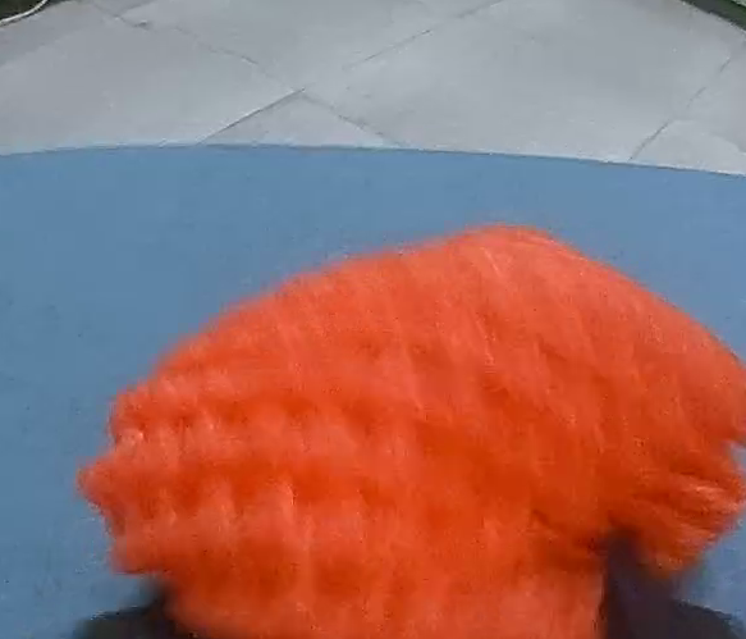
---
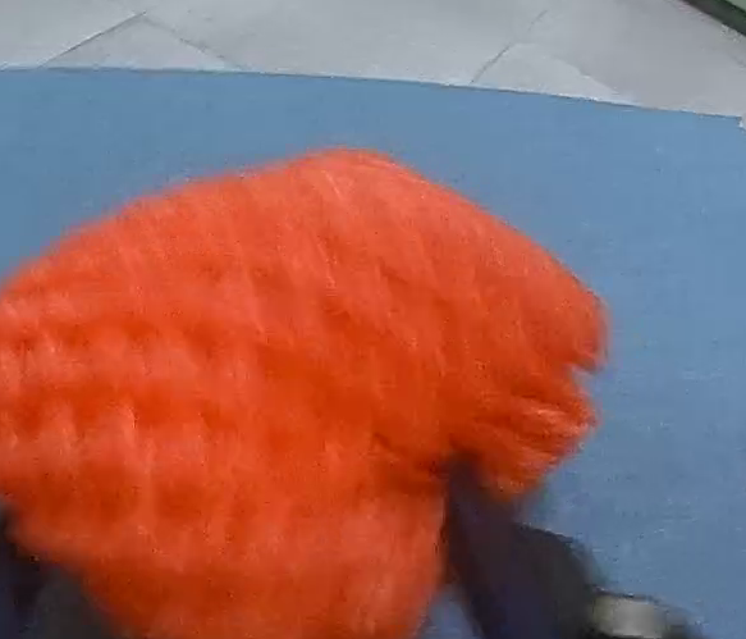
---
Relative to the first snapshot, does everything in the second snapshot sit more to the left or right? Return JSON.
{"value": "left"}
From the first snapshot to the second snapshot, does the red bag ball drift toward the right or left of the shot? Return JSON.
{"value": "left"}
